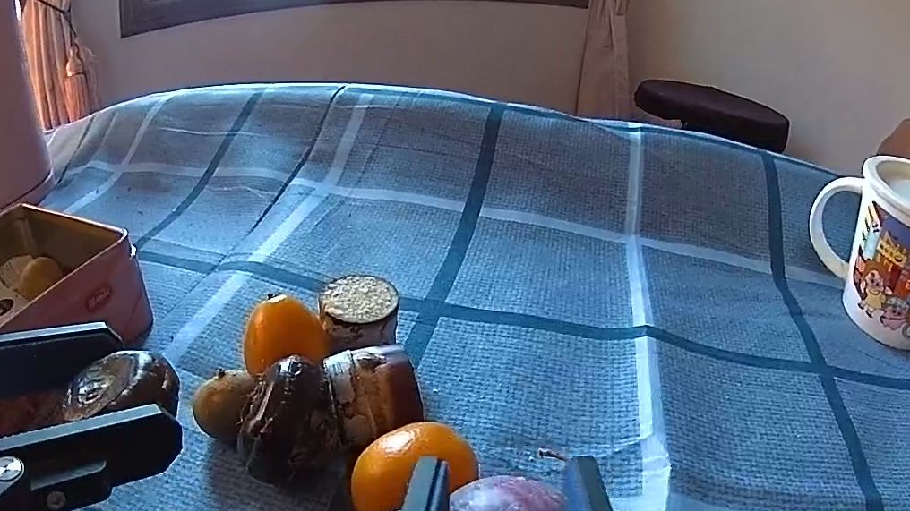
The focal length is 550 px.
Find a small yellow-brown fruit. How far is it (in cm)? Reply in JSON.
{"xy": [218, 406], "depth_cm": 17.5}
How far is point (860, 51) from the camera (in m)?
1.634
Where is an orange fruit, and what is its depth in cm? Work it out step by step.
Location: (382, 471)
Opposite edges: (350, 484), (469, 445)
Apparent size = sqrt((469 - 350)**2 + (484 - 445)**2) = 125 px
Physical size ~ 3.7 cm
Distance from the camera = focal length * physical size / apparent size = 550 * 3.7 / 125 = 16.3 cm
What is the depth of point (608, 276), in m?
0.304
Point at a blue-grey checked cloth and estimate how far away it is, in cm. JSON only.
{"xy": [626, 297], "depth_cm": 28.7}
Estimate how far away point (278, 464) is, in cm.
15.6
